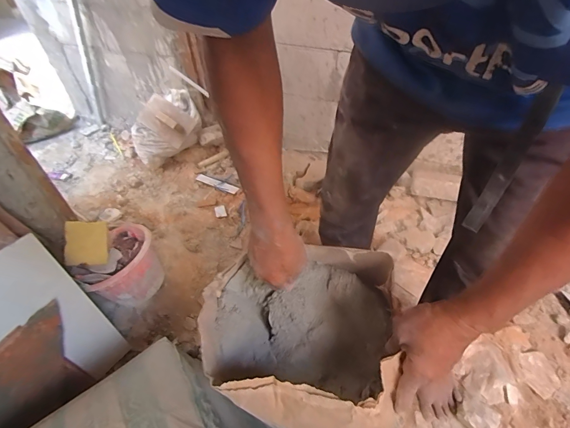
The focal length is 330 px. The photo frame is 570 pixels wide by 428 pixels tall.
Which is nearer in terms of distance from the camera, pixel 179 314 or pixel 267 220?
pixel 267 220

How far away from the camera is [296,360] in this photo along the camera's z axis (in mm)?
501

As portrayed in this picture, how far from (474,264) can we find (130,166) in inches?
62.12

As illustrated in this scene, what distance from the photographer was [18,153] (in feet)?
2.809

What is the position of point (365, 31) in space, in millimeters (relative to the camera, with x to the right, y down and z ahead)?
(125, -283, 509)

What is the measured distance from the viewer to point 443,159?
52.28 inches

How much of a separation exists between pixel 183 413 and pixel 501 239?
22.53 inches

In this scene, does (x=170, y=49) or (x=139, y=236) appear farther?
(x=170, y=49)

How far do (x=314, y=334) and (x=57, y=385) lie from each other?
0.600 m

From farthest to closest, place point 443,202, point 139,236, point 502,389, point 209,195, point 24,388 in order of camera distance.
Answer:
1. point 209,195
2. point 443,202
3. point 139,236
4. point 502,389
5. point 24,388

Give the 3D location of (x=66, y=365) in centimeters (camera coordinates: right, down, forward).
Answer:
(-48.8, 33.7, 72.9)

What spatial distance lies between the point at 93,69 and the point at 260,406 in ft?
5.751

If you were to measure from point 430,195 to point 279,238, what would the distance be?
1.018 metres

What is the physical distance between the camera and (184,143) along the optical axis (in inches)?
58.82

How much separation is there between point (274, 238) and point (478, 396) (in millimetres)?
727

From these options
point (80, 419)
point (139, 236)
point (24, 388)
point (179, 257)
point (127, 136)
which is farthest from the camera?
point (127, 136)

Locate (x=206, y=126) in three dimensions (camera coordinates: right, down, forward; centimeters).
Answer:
(-36.9, -41.1, 153.8)

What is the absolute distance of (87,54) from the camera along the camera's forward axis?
1516 mm

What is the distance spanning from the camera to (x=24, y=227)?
88.8 cm

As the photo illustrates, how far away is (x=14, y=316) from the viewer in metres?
0.677

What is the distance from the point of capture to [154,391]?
50.9cm

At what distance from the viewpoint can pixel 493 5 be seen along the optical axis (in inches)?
8.71

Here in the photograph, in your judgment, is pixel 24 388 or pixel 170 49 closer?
pixel 24 388
